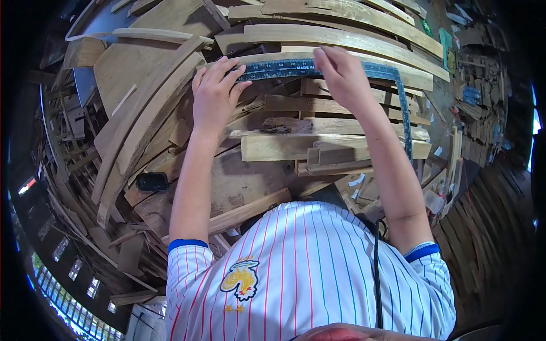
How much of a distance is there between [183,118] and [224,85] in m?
0.171

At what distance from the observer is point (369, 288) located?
16.1 cm

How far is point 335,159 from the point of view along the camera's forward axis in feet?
1.182

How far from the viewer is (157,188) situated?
41.9 centimetres

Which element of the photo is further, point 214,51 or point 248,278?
point 214,51

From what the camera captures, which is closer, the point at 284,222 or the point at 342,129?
the point at 284,222

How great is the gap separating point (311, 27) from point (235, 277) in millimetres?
484

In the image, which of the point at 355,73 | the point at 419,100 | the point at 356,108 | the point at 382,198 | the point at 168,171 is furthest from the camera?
the point at 419,100

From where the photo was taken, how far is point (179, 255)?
0.256 metres

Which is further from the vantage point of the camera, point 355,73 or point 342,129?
point 342,129

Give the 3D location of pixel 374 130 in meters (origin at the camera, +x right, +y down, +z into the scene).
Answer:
(0.151, -0.068, 0.239)

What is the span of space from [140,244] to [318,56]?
204.6 centimetres

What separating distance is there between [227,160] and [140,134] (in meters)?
0.247

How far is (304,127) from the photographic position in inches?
14.79

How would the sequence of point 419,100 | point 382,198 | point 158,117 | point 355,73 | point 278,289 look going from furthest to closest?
1. point 419,100
2. point 158,117
3. point 382,198
4. point 355,73
5. point 278,289

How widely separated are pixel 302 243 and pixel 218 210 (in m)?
0.313

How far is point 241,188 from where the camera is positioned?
47.3 centimetres

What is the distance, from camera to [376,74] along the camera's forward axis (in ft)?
1.061

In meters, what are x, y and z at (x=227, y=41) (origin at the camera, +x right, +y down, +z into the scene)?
(-0.118, -0.306, 0.311)

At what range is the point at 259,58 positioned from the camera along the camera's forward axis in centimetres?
30.3

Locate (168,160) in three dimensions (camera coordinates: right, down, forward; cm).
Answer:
(-30.3, -3.6, 41.9)

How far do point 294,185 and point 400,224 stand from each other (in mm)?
302

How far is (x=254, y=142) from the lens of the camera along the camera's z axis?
1.159 feet
